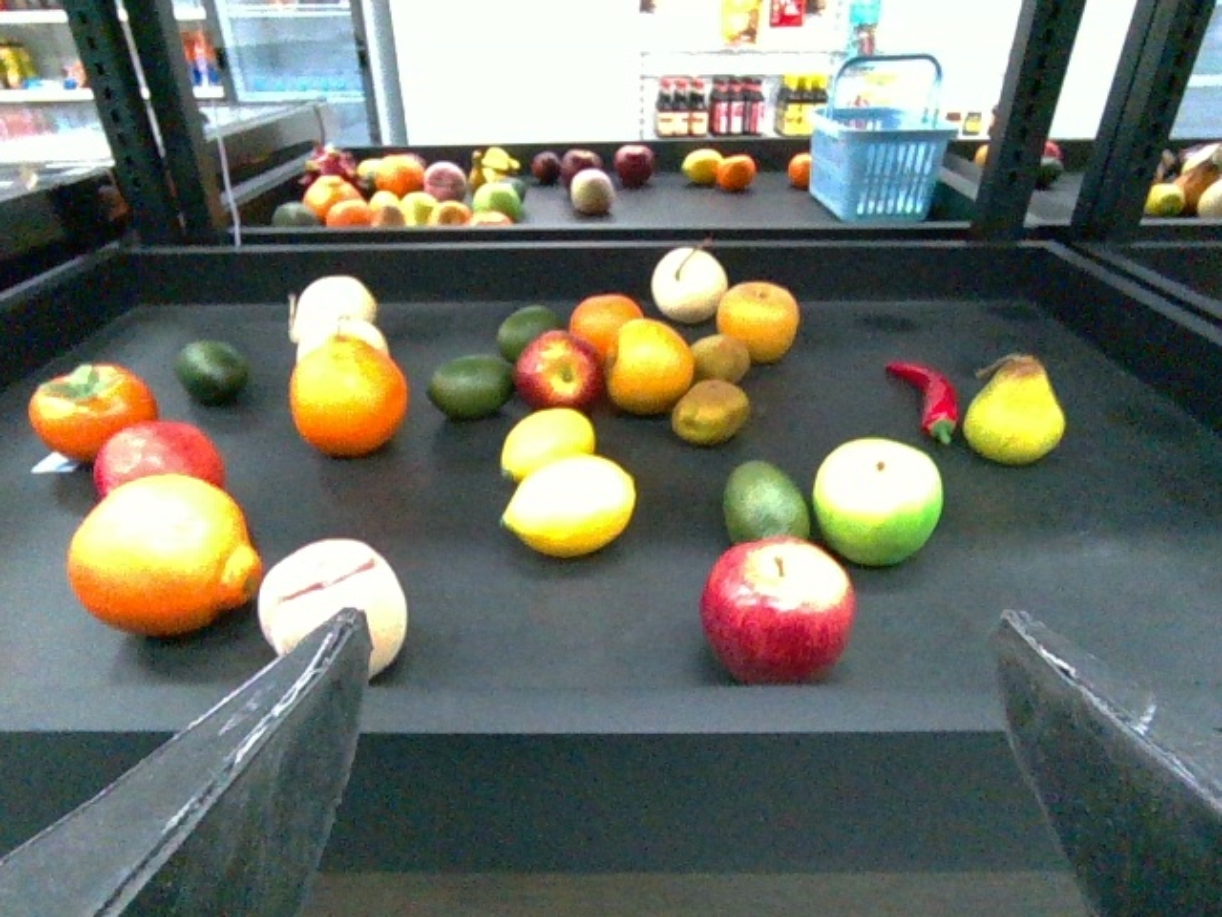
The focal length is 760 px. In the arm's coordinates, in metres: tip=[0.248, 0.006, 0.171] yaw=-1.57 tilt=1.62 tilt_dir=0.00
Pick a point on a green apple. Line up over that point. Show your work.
Green apple: at (879, 499)
Where the gripper would land: below the picture
Error right in the picture ~ 0.162 m
Error up in the picture ~ 0.355 m
Picture right, in the arm's axes = (cos(yaw), sin(yaw)) = (cos(-1.57), sin(-1.57)) = (0.001, -1.000)
Picture up, in the arm's axes = (-sin(yaw), cos(yaw)) = (1.000, 0.001)
Move = error right * picture right + error up * picture up = 0.162 * (0.001, -1.000) + 0.355 * (1.000, 0.001) = (0.355, -0.162) m
Goal = tip + move = (0.248, 0.006) + (0.355, -0.162) = (0.603, -0.156) m
Distance to move = sqrt(0.355**2 + (-0.162)**2) = 0.390 m
Already lined up (within 0.02 m)? 0.390 >= 0.02, so no
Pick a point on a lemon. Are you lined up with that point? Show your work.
Lemon: at (568, 505)
Where the gripper would land: below the picture
Error right in the picture ~ -0.044 m
Error up in the picture ~ 0.367 m
Picture right, in the arm's axes = (cos(yaw), sin(yaw)) = (cos(-1.57), sin(-1.57)) = (0.001, -1.000)
Picture up, in the arm's axes = (-sin(yaw), cos(yaw)) = (1.000, 0.001)
Move = error right * picture right + error up * picture up = -0.044 * (0.001, -1.000) + 0.367 * (1.000, 0.001) = (0.367, 0.044) m
Goal = tip + move = (0.248, 0.006) + (0.367, 0.044) = (0.615, 0.050) m
Distance to move = sqrt(0.367**2 + 0.044**2) = 0.370 m
Lined up (within 0.02 m)? 0.370 >= 0.02, so no
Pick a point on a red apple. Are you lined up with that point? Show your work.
Red apple: at (778, 608)
Where the gripper would land: below the picture
Error right in the picture ~ 0.072 m
Error up in the picture ~ 0.236 m
Picture right, in the arm's axes = (cos(yaw), sin(yaw)) = (cos(-1.57), sin(-1.57)) = (0.001, -1.000)
Picture up, in the arm's axes = (-sin(yaw), cos(yaw)) = (1.000, 0.001)
Move = error right * picture right + error up * picture up = 0.072 * (0.001, -1.000) + 0.236 * (1.000, 0.001) = (0.236, -0.072) m
Goal = tip + move = (0.248, 0.006) + (0.236, -0.072) = (0.484, -0.066) m
Distance to move = sqrt(0.236**2 + (-0.072)**2) = 0.247 m
Lined up (within 0.02 m)? 0.247 >= 0.02, so no
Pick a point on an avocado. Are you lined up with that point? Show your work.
Avocado: at (766, 501)
Where the gripper would land: below the picture
Error right in the picture ~ 0.091 m
Error up in the picture ~ 0.374 m
Picture right, in the arm's axes = (cos(yaw), sin(yaw)) = (cos(-1.57), sin(-1.57)) = (0.001, -1.000)
Picture up, in the arm's axes = (-sin(yaw), cos(yaw)) = (1.000, 0.001)
Move = error right * picture right + error up * picture up = 0.091 * (0.001, -1.000) + 0.374 * (1.000, 0.001) = (0.374, -0.091) m
Goal = tip + move = (0.248, 0.006) + (0.374, -0.091) = (0.622, -0.085) m
Distance to move = sqrt(0.374**2 + (-0.091)**2) = 0.385 m
Lined up (within 0.02 m)? 0.385 >= 0.02, so no
